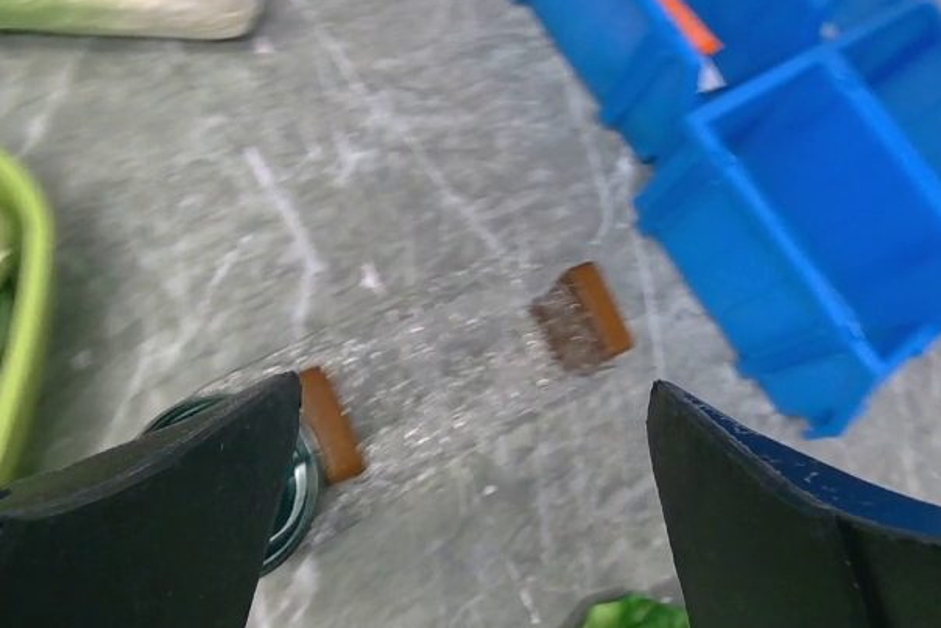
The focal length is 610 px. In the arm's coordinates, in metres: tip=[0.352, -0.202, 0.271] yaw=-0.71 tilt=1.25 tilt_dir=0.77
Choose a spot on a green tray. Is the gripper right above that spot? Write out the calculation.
Green tray: at (36, 307)
Where the gripper would land: (375, 484)
Gap right in the picture ≈ -0.172 m
Gap up in the picture ≈ 0.067 m
Picture right, in the arm's axes = (cos(yaw), sin(yaw)) = (cos(-0.71), sin(-0.71)) = (0.758, -0.652)
Picture up, in the arm's axes = (-sin(yaw), cos(yaw)) = (0.652, 0.758)
Move = gap right · picture right + gap up · picture up = -0.172 · (0.758, -0.652) + 0.067 · (0.652, 0.758) = (-0.087, 0.163) m
Goal = tip + move = (0.352, -0.202) + (-0.087, 0.163) = (0.265, -0.039) m
Distance to move = √((-0.087)² + 0.163²) = 0.185 m
Lined up (within 0.02 m)? 0.185 ≥ 0.02, so no
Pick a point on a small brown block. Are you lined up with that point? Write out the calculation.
Small brown block: at (323, 413)
Where the gripper would land: (375, 484)
Gap right in the picture ≈ -0.036 m
Gap up in the picture ≈ 0.026 m
Picture right, in the arm's axes = (cos(yaw), sin(yaw)) = (cos(-0.71), sin(-0.71)) = (0.758, -0.652)
Picture up, in the arm's axes = (-sin(yaw), cos(yaw)) = (0.652, 0.758)
Move = gap right · picture right + gap up · picture up = -0.036 · (0.758, -0.652) + 0.026 · (0.652, 0.758) = (-0.010, 0.043) m
Goal = tip + move = (0.352, -0.202) + (-0.010, 0.043) = (0.342, -0.159) m
Distance to move = √((-0.010)² + 0.043²) = 0.044 m
Lined up (within 0.02 m)? 0.044 ≥ 0.02, so no
